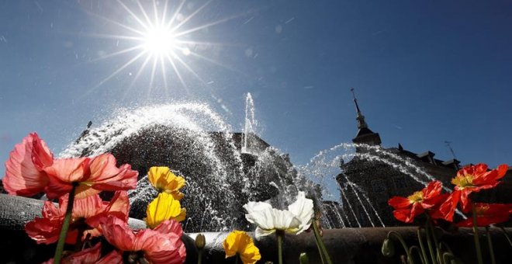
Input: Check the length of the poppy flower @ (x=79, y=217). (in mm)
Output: Around 97 millimeters, longest side.
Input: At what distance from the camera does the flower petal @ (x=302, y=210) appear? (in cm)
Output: Somewhere near 44 centimeters.
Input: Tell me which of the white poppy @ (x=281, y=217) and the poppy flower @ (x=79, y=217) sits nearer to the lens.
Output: That's the poppy flower.
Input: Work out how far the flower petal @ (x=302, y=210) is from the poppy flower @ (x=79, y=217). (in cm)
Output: 25 centimeters or so.
